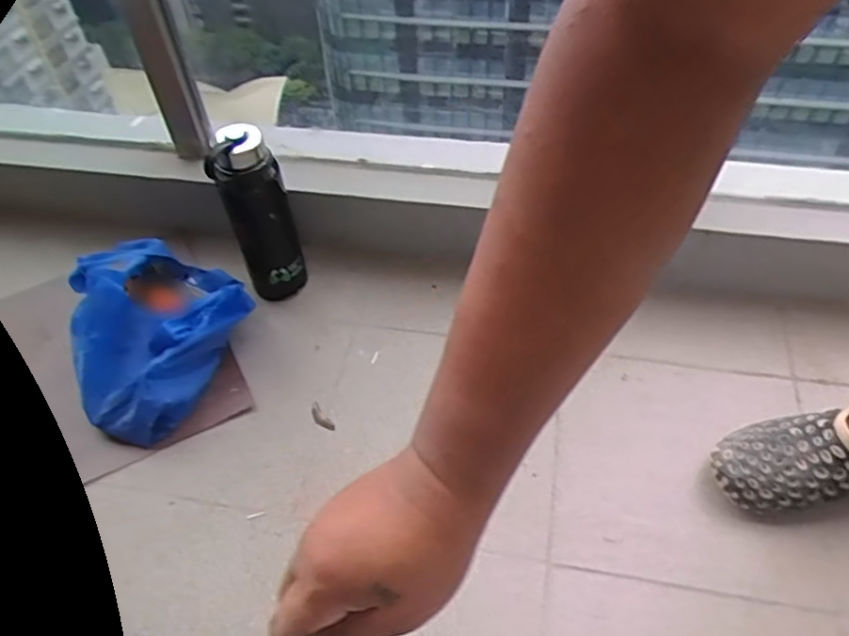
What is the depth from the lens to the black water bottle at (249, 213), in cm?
94.9
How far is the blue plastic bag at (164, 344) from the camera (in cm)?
92.9
